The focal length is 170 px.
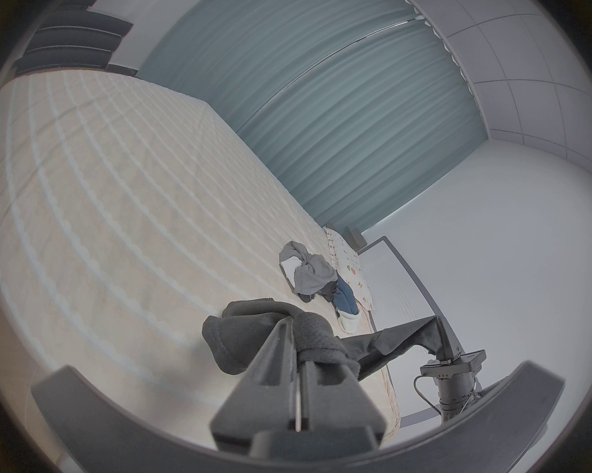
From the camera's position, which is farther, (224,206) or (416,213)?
(416,213)

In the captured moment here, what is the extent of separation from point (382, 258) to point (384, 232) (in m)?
0.372

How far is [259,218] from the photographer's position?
645 millimetres

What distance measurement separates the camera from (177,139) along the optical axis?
0.463 meters

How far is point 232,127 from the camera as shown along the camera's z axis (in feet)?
4.396

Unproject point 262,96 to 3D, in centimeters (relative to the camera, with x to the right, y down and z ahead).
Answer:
(-30.3, -126.5, 119.6)

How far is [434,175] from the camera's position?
4.834 feet

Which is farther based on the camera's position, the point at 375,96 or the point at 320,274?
the point at 375,96

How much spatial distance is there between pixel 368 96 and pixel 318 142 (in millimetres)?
658

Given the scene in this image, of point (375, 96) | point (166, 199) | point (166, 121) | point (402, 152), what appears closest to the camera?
point (166, 199)

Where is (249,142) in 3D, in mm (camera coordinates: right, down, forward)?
(-443, -894, 1423)

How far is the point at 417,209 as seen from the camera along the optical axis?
1.473 m

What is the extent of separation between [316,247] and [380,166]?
3.837 ft

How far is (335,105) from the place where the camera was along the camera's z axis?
1.228 metres

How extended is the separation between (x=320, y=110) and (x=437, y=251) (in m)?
1.537

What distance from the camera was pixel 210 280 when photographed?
1.041 ft

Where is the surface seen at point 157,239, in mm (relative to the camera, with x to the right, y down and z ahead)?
(-265, 7, 260)

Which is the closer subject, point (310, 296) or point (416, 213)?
point (310, 296)

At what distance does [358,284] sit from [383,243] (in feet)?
2.198

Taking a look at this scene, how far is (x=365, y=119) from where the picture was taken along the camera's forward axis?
1.269 m

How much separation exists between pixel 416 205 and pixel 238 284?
188.0 centimetres

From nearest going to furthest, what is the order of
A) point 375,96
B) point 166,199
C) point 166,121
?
1. point 166,199
2. point 166,121
3. point 375,96

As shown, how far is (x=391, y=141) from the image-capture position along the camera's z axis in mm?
1355
